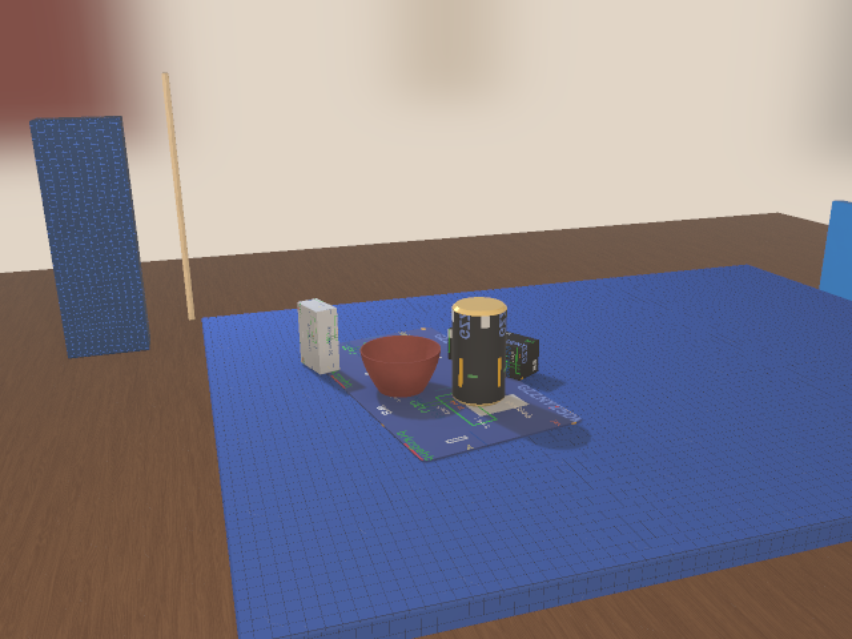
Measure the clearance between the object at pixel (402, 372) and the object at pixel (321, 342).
about 5.7 centimeters

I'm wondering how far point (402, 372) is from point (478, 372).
about 9.2 centimeters

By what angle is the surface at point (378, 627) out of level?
about 89°

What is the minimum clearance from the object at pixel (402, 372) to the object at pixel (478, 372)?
about 1.8 centimeters

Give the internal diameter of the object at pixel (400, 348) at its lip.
about 9.9 centimeters

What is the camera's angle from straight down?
about 72°

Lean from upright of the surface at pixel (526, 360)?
about 0°

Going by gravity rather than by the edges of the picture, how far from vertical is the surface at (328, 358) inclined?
about 0°

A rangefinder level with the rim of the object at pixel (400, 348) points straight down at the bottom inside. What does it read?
about 4.8 centimeters

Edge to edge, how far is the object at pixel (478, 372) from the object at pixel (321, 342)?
about 17.4 centimeters

